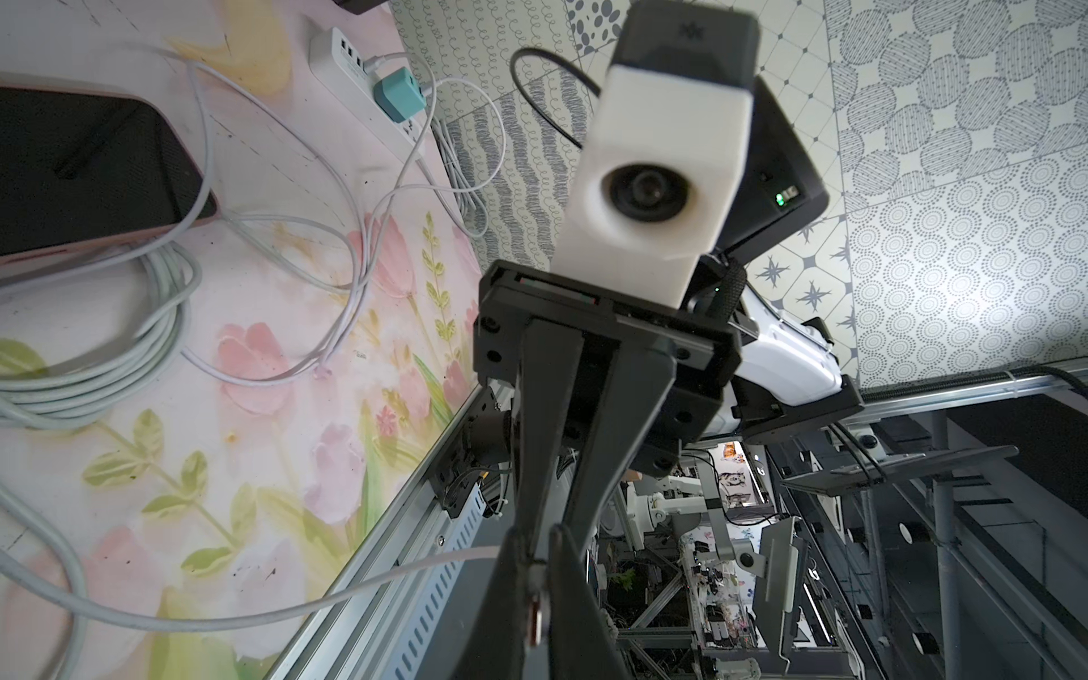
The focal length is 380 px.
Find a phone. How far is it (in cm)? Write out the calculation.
Location: (100, 175)
Edges: (100, 94), (100, 246)
Size in pixels = 246 - 94 = 152 px
Real size ≈ 8.6 cm
Distance = focal length × real size / size in pixels = 380 × 8.6 / 152 = 21.5 cm
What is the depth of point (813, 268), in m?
0.640
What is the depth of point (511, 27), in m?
0.635
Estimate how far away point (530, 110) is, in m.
0.669
